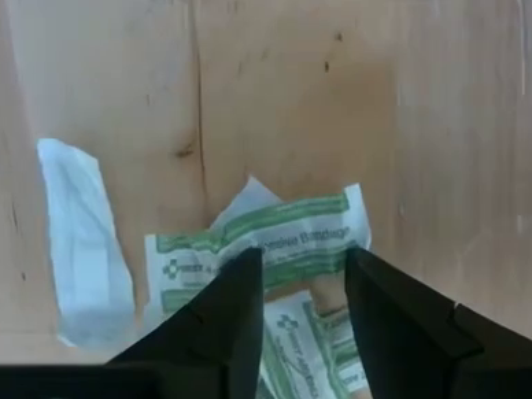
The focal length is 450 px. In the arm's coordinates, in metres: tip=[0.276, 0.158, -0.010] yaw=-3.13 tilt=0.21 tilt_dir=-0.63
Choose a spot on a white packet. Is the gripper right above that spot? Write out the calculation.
White packet: pixel (85, 246)
Where the gripper would land: (317, 270)
Offset right in the picture ≈ -0.058 m
Offset up in the picture ≈ 0.005 m
Picture right, in the arm's axes = (cos(yaw), sin(yaw)) = (cos(-3.13), sin(-3.13)) = (-1.000, -0.012)
Picture up, in the arm's axes = (-sin(yaw), cos(yaw)) = (0.012, -1.000)
Move = offset right · picture right + offset up · picture up = -0.058 · (-1.000, -0.012) + 0.005 · (0.012, -1.000) = (0.058, -0.004) m
New position = tip + move = (0.276, 0.158) + (0.058, -0.004) = (0.334, 0.154) m
Length of the move = √(0.058² + (-0.004)²) = 0.058 m
Lined up (within 0.02 m)? 0.058 ≥ 0.02, so no
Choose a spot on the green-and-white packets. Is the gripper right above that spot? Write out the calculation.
Green-and-white packets: pixel (263, 239)
Where the gripper would land: (317, 270)
Offset right in the picture ≈ -0.012 m
Offset up in the picture ≈ 0.009 m
Picture right, in the arm's axes = (cos(yaw), sin(yaw)) = (cos(-3.13), sin(-3.13)) = (-1.000, -0.012)
Picture up, in the arm's axes = (-sin(yaw), cos(yaw)) = (0.012, -1.000)
Move = offset right · picture right + offset up · picture up = -0.012 · (-1.000, -0.012) + 0.009 · (0.012, -1.000) = (0.012, -0.009) m
New position = tip + move = (0.276, 0.158) + (0.012, -0.009) = (0.288, 0.149) m
Length of the move = √(0.012² + (-0.009)²) = 0.015 m
Lined up (within 0.02 m)? 0.015 < 0.02, so yes
